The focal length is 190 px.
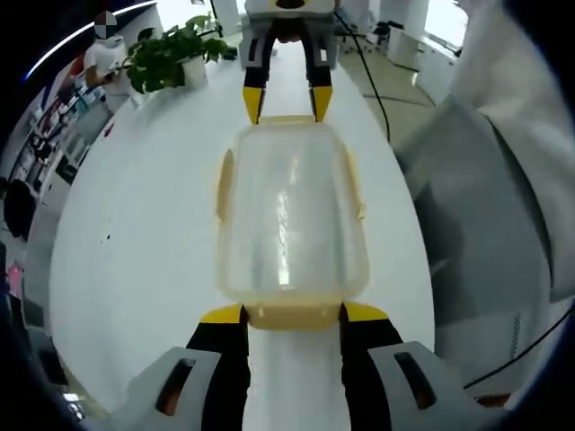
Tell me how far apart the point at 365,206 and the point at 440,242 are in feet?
0.479

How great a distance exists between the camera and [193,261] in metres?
0.243

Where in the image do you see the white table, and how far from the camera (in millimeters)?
(144, 233), 267 millimeters

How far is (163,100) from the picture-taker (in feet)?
1.643

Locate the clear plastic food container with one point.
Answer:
(292, 211)

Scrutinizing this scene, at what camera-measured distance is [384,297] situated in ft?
0.686

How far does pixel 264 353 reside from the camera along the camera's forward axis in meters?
0.188

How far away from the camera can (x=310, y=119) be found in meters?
0.202

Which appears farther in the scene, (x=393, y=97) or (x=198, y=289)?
(x=393, y=97)

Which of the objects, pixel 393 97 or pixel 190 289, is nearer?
pixel 190 289

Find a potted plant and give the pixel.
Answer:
[175, 55]

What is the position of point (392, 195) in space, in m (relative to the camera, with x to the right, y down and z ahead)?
(0.157, -0.033, 0.270)

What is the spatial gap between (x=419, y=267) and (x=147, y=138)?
2.237 ft

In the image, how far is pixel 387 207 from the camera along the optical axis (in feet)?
0.858

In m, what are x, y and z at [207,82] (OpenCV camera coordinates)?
(-0.303, -0.477, 0.503)

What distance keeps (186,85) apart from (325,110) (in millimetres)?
604

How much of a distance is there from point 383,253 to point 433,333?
15.2cm

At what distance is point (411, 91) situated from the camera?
1.830m

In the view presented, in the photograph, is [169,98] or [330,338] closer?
[330,338]

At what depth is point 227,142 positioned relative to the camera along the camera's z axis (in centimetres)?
33.9
